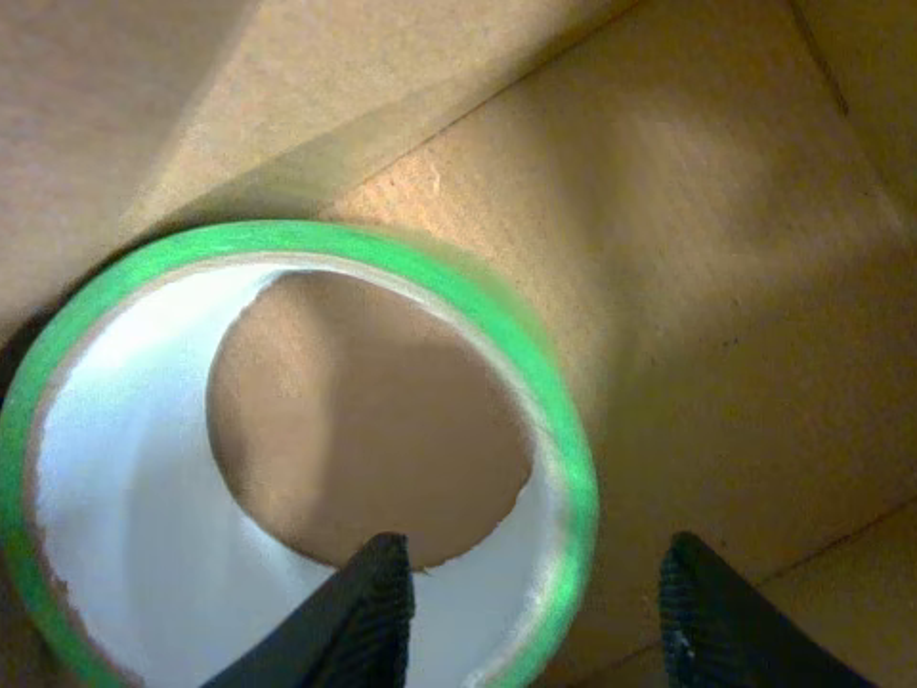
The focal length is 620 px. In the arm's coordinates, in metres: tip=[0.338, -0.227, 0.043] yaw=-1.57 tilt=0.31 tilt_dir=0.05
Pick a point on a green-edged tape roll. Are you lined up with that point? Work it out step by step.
Green-edged tape roll: at (268, 237)
Going straight down, the gripper lands at: (547, 458)
Error right in the picture ≈ -0.045 m
Error up in the picture ≈ 0.049 m
Picture right, in the arm's axes = (cos(yaw), sin(yaw)) = (cos(-1.57), sin(-1.57)) = (0.001, -1.000)
Picture up, in the arm's axes = (-sin(yaw), cos(yaw)) = (1.000, 0.001)
Move = error right * picture right + error up * picture up = -0.045 * (0.001, -1.000) + 0.049 * (1.000, 0.001) = (0.049, 0.045) m
Target = tip + move = (0.338, -0.227) + (0.049, 0.045) = (0.387, -0.182) m
Length of the move = sqrt(0.049^2 + 0.045^2) = 0.067 m
Lined up (within 0.02 m)? 0.067 >= 0.02, so no
